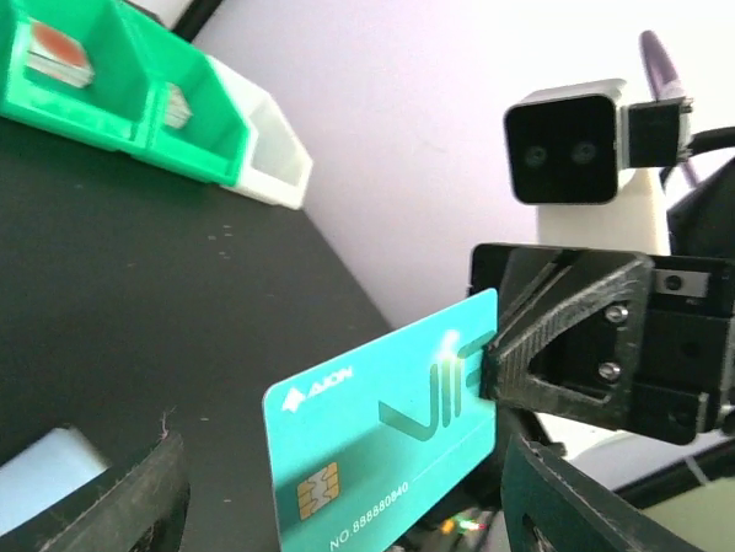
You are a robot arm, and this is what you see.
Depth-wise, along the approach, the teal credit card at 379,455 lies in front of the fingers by 9mm.
